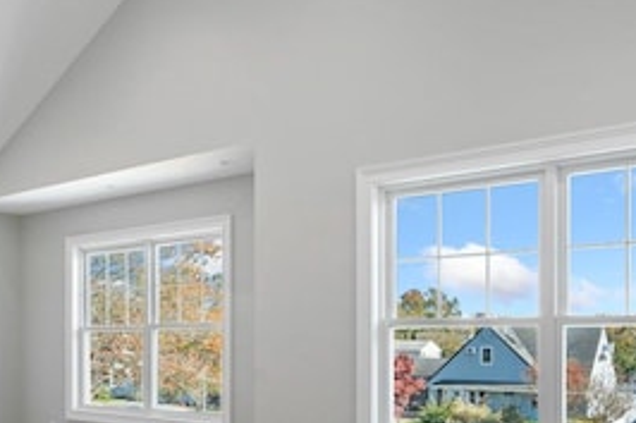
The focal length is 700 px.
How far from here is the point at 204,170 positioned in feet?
17.3

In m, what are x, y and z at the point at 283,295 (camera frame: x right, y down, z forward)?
(-0.22, 0.52, 4.24)

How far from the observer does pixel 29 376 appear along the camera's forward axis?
267 inches

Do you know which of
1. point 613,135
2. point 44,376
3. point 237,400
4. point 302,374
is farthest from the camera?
point 44,376

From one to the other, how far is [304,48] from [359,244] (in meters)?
1.24

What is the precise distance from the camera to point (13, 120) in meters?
6.01

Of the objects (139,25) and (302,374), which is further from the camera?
(139,25)

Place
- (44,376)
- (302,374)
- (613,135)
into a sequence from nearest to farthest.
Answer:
(613,135), (302,374), (44,376)

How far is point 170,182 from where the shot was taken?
568 cm

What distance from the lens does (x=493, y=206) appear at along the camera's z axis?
3774 millimetres

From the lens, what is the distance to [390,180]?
13.0 ft

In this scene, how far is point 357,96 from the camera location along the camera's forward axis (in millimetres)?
4114

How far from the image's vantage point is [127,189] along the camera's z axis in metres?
5.93

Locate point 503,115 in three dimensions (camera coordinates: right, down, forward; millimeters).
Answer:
(910, -448, 3624)

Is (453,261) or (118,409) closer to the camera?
(453,261)

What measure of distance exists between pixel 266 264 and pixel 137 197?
2223 millimetres

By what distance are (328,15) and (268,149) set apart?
84 cm

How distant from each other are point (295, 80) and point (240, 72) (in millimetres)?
451

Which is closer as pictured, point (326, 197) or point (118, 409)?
point (326, 197)

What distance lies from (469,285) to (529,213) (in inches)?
18.9

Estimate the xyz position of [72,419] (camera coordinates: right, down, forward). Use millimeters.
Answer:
(-2305, 1954, 6250)

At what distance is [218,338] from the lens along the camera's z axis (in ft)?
18.2

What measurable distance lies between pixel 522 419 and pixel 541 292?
2.17ft
